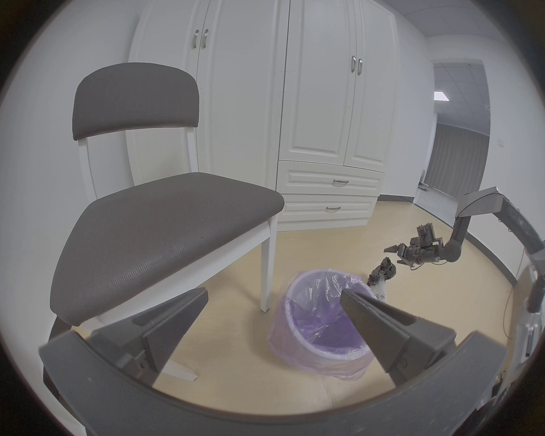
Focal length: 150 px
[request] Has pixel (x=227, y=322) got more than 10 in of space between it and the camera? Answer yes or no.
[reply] yes
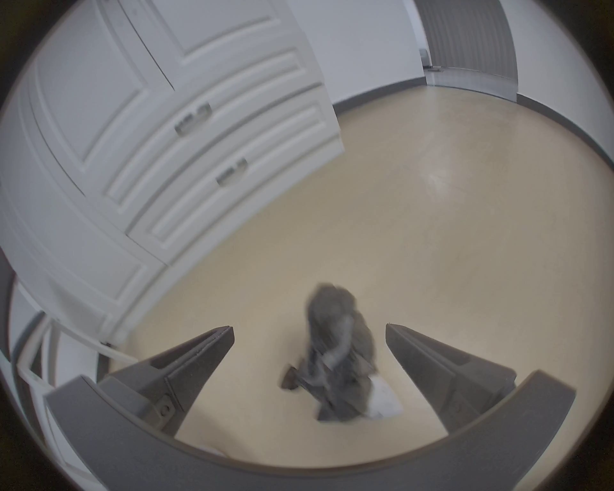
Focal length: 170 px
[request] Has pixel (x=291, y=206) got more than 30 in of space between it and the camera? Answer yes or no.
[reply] no
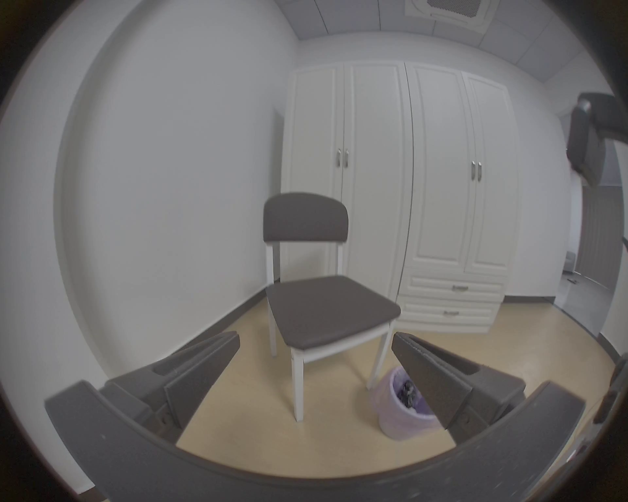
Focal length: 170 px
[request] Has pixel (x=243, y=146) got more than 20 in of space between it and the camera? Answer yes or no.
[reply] yes
